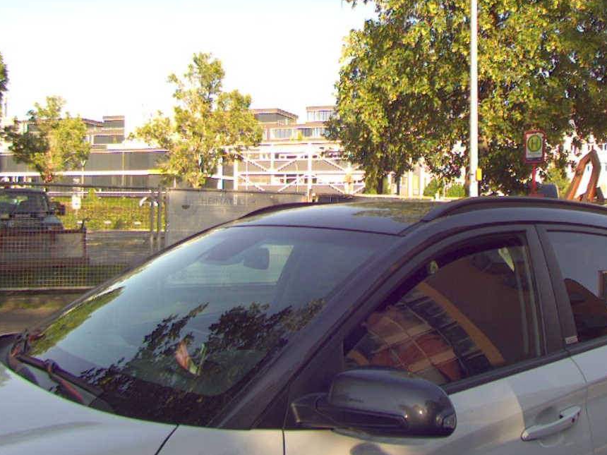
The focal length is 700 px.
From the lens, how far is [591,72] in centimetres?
1784

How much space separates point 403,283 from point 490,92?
50.3 ft

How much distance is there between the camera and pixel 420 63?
16.2 metres

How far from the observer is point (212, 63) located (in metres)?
31.6

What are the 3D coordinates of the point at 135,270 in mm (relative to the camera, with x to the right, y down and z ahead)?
(-622, 152, 2605)

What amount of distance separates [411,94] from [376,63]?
1.73 meters

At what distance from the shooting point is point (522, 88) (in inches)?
584

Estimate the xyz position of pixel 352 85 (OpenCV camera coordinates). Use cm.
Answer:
(134, -369, 1878)

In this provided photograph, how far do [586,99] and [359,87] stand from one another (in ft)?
18.8

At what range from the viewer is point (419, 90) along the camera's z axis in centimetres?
1629

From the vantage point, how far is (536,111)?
14.9m

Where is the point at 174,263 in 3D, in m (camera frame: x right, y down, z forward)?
(-0.44, 0.12, 2.43)

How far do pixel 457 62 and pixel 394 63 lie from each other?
5.87 feet

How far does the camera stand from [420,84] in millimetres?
16006

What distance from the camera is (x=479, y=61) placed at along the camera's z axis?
1455 centimetres

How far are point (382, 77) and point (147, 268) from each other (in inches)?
567

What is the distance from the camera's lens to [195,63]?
31.3 meters
